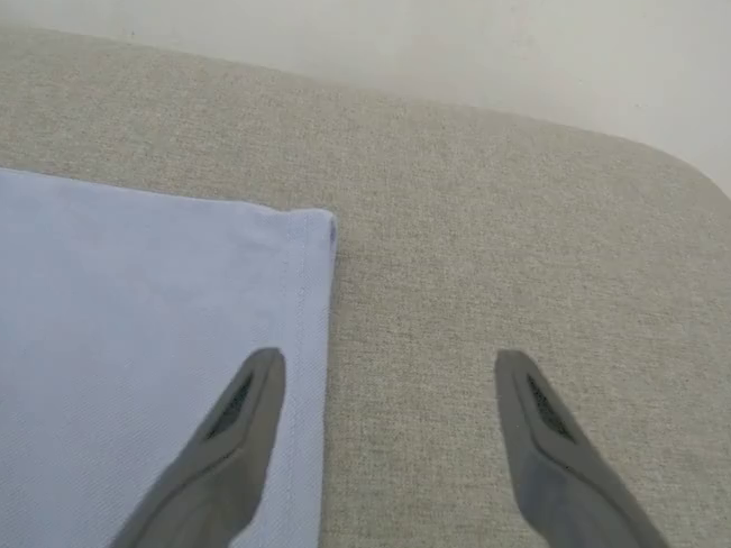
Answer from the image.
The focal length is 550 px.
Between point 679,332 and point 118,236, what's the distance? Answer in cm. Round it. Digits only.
24
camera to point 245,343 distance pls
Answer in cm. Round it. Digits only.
19
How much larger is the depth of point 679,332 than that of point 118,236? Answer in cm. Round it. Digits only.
4
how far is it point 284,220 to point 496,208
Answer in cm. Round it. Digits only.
11
